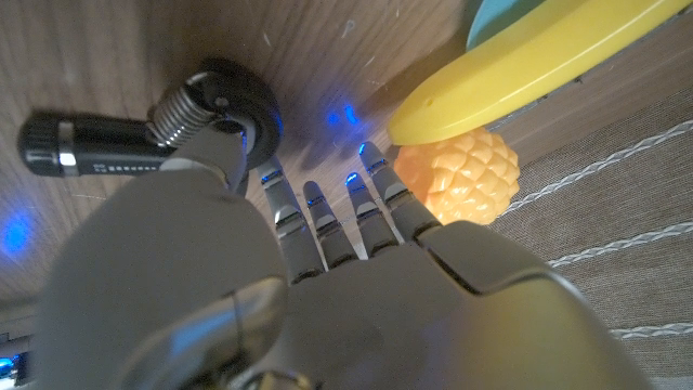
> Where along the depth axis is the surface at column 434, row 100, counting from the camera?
0.116 m
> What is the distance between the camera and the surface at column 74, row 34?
0.080 m
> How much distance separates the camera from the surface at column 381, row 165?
0.140 m
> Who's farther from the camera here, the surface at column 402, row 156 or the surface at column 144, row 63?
the surface at column 402, row 156
